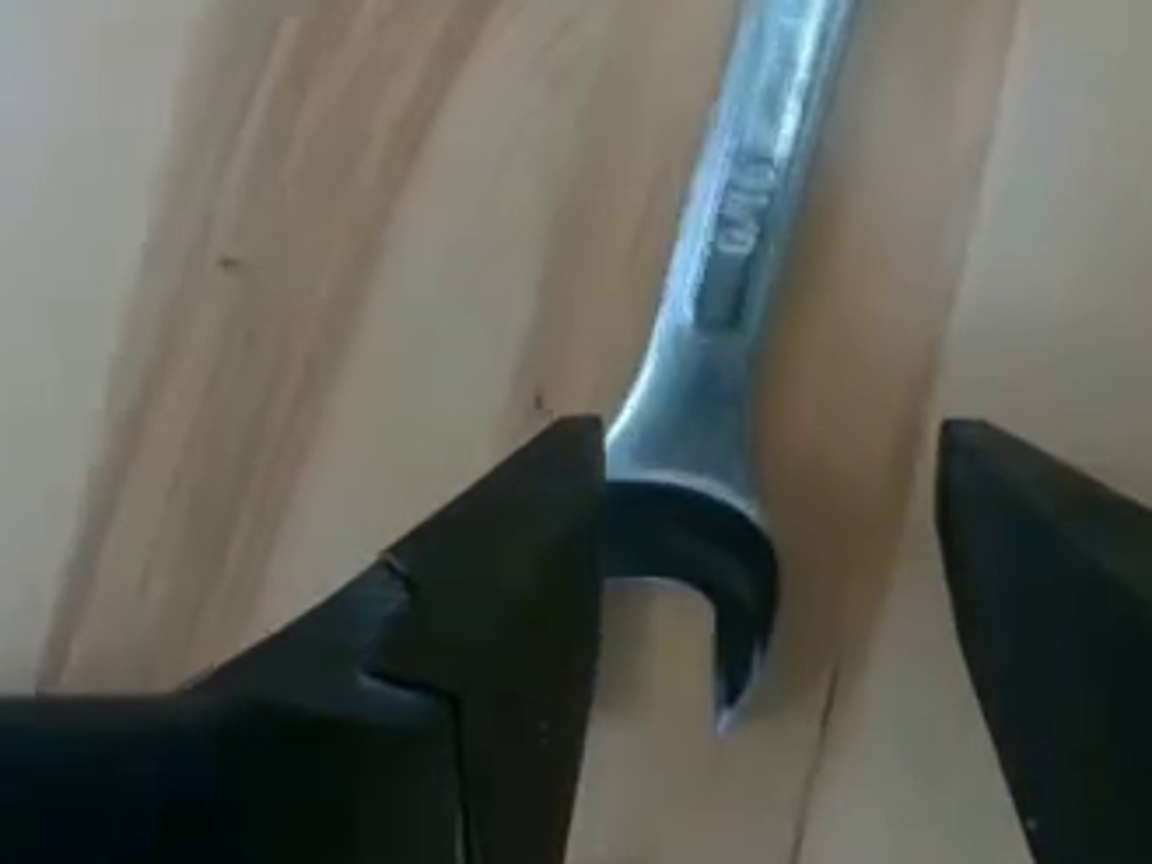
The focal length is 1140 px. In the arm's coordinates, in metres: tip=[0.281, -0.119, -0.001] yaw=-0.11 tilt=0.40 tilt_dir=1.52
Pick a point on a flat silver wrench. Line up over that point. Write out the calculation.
Flat silver wrench: at (765, 183)
Going straight down, the gripper lands at: (772, 455)
Offset right in the image ~ 0.000 m
Offset up in the image ~ 0.028 m
Image right, in the arm's axes = (cos(yaw), sin(yaw)) = (cos(-0.11), sin(-0.11)) = (0.994, -0.110)
Image up, in the arm's axes = (-sin(yaw), cos(yaw)) = (0.110, 0.994)
Move = offset right * image right + offset up * image up = 0.000 * (0.994, -0.110) + 0.028 * (0.110, 0.994) = (0.003, 0.028) m
Target = tip + move = (0.281, -0.119) + (0.003, 0.028) = (0.284, -0.091) m
Length of the move = sqrt(0.003**2 + 0.028**2) = 0.028 m
Lined up already (within 0.02 m)? 0.028 >= 0.02, so no
